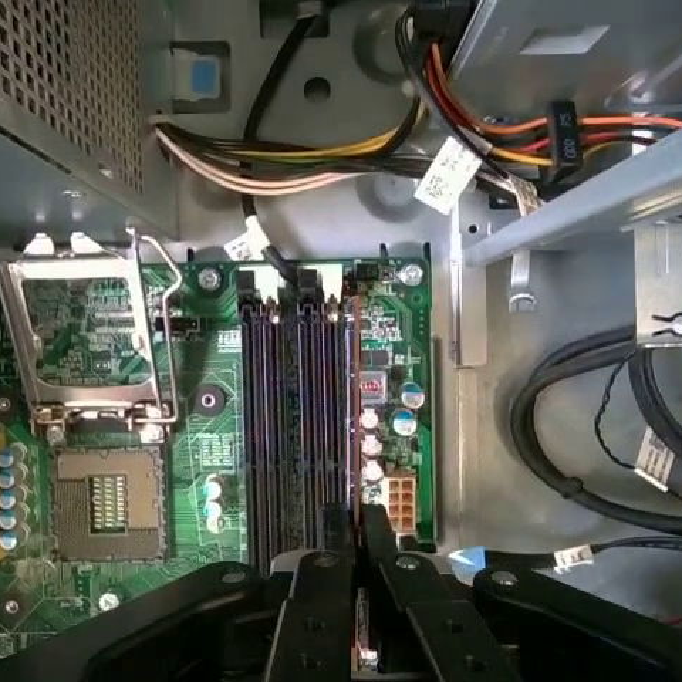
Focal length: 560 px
<question>In this picture, how far from the camera is the square processor socket near [108, 490]?
A. 37.9 centimeters
B. 20.2 centimeters</question>
<answer>B</answer>
<question>Can you estimate how wide the square processor socket near [108, 490] actually is?
A. 0.4 centimeters
B. 1.9 centimeters
C. 3.9 centimeters
D. 0.9 centimeters</question>
<answer>C</answer>
<question>How long would a straight line from the square processor socket near [108, 490] to the green motherboard near [4, 536] be?
A. 3.8 centimeters
B. 6.0 centimeters</question>
<answer>A</answer>
